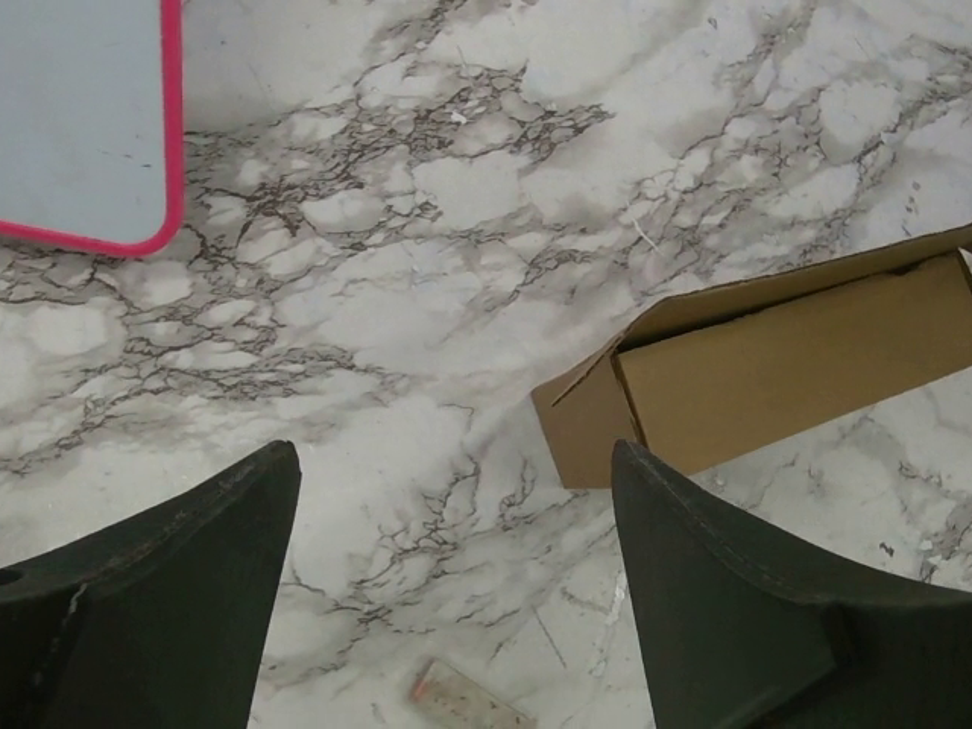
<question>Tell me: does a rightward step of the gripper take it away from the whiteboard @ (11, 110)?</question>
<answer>yep</answer>
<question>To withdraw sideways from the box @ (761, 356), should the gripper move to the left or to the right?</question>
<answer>left</answer>
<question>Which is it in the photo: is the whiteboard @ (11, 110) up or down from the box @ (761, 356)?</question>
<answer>up</answer>
